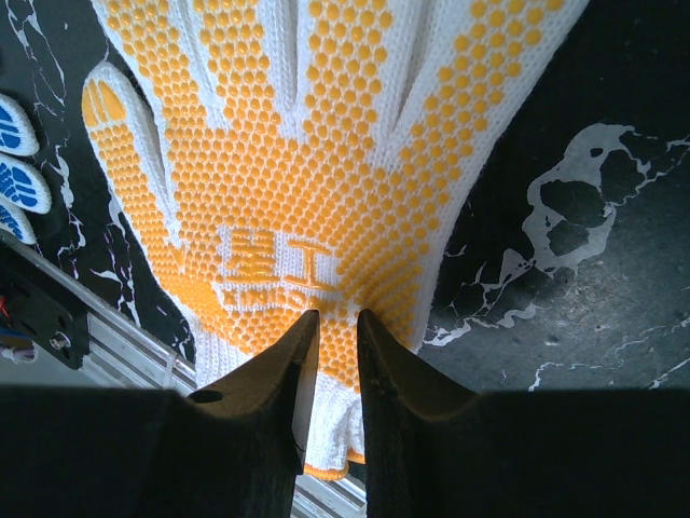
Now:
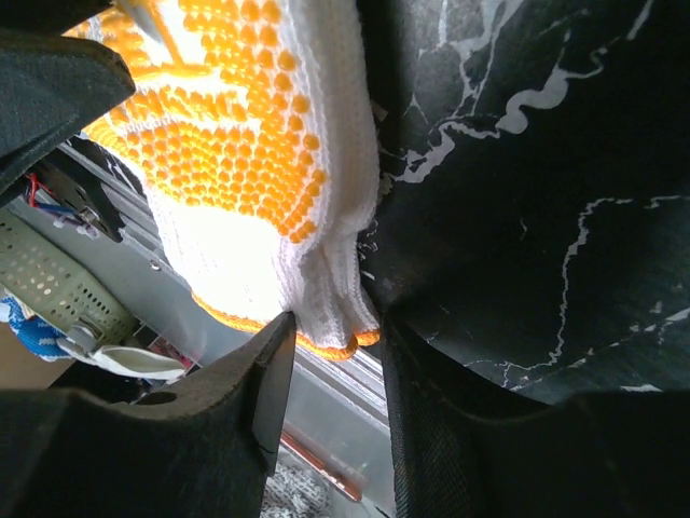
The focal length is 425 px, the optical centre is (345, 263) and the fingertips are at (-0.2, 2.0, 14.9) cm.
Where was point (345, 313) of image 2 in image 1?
[349, 444]
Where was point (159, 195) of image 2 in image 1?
[232, 349]
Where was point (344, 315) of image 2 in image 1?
[349, 445]
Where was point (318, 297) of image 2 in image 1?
[341, 429]
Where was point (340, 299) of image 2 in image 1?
[349, 435]
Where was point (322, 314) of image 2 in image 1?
[338, 441]
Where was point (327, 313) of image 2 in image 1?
[340, 441]
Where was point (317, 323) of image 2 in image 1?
[332, 447]
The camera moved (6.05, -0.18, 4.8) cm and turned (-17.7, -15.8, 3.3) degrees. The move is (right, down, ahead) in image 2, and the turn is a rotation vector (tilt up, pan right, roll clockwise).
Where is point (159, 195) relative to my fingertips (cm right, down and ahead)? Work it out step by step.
Match in image 1: (232, 349)
Lens distortion: small
With the camera's turn undone = (232, 349) rotated by (17.7, 15.8, -3.3) degrees = (354, 218)
Shift in x = 354 - 159 = 195 px
Pixels from centre = 354 - 345 = 9 px
Depth = (focal length × move right - pixels from centre × move ahead) / shift = (425 × 6.05 - 9 × 4.8) / 195 = (2571.25 - 43.2) / 195 = 2528.05 / 195 = 13.0 cm
Right of the camera = (x - centre x) × depth / focal length = (159 - 345) × 13.0 / 425 = -5.7 cm
Down from the camera = (y - centre y) × depth / focal length = (195 - 263) × 13.0 / 425 = -2.1 cm
From the fingertips = (right, down, depth) - fingertips = (-5.7, -2.1, 13.0) - (-0.2, 2.0, 14.9) = (-5.5, -4.1, -1.9) cm
Is that point where the fingertips would close? no
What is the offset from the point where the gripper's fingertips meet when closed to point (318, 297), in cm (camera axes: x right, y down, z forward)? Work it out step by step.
Match in image 1: (341, 429)
Lens distortion: small
With the camera's turn undone = (341, 429) rotated by (17.7, 15.8, -3.3) degrees = (464, 289)
Shift in x = 464 - 318 = 146 px
Pixels from centre = 464 - 345 = 119 px
Depth = (focal length × move right - pixels from centre × move ahead) / shift = (425 × 6.05 - 119 × 4.8) / 146 = (2571.25 - 571.2) / 146 = 2000.05 / 146 = 13.7 cm
Right of the camera = (x - centre x) × depth / focal length = (318 - 345) × 13.7 / 425 = -0.9 cm
Down from the camera = (y - centre y) × depth / focal length = (297 - 263) × 13.7 / 425 = 1.1 cm
From the fingertips = (right, down, depth) - fingertips = (-0.9, 1.1, 13.7) - (-0.2, 2.0, 14.9) = (-0.7, -0.9, -1.2) cm
Is that point where the fingertips would close? maybe
